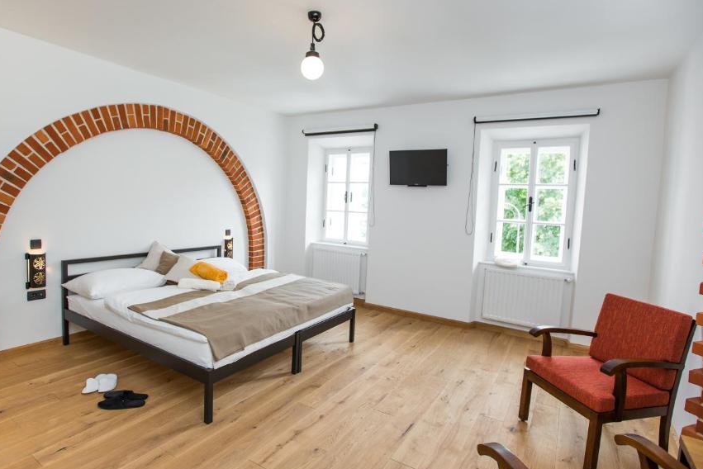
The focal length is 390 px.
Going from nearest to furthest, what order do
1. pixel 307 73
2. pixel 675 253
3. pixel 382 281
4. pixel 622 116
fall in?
pixel 307 73
pixel 675 253
pixel 622 116
pixel 382 281

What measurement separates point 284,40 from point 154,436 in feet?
9.15

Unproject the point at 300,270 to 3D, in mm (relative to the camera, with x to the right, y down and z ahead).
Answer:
(-769, 524, 5618)

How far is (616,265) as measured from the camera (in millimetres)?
3889

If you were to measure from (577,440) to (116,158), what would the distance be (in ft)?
14.5

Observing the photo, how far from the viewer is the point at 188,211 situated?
442cm

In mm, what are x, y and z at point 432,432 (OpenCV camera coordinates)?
(507, 1265, 2531)

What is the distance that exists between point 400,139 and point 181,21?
2897 mm

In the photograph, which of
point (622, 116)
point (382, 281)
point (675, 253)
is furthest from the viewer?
point (382, 281)

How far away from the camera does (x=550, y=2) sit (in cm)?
226

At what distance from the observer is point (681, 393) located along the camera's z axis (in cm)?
261

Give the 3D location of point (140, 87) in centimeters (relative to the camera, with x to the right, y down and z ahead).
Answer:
(-212, -147, 369)

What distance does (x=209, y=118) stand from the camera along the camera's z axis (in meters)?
4.42

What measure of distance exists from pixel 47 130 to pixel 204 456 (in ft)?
9.47

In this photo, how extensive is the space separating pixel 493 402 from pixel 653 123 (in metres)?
2.90

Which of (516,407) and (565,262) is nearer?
(516,407)

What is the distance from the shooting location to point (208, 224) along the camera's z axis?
15.4 feet

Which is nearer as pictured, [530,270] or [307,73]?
[307,73]

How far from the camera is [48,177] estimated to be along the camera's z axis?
3174 millimetres

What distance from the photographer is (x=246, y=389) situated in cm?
288

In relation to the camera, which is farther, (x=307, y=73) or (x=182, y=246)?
(x=182, y=246)

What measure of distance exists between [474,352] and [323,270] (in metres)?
2.42

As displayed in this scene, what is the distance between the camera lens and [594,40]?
279cm
